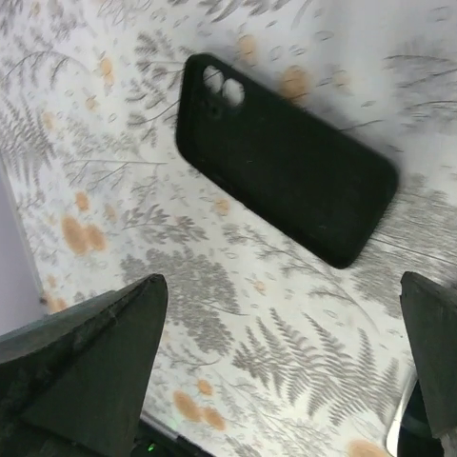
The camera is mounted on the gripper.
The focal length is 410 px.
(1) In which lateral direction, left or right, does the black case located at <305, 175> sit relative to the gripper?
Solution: Right
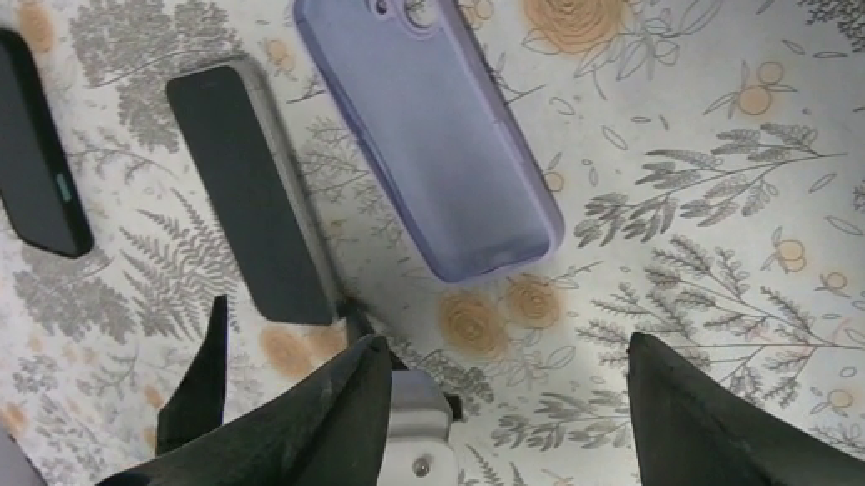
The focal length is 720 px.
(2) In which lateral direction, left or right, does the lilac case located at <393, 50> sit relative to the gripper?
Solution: Left
